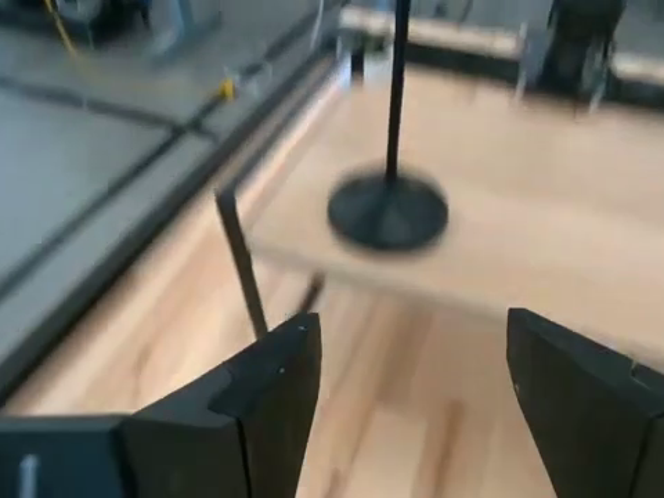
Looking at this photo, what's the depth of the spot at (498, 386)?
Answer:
0.33 metres
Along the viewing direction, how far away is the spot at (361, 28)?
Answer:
0.76 metres
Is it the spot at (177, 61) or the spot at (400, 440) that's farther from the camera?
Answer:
the spot at (177, 61)
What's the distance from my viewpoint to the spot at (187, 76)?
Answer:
2.45 metres
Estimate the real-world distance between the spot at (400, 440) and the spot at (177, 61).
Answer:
2.69 metres
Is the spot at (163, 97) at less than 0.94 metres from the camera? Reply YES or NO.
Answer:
NO
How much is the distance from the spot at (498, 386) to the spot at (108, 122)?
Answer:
2.25 metres
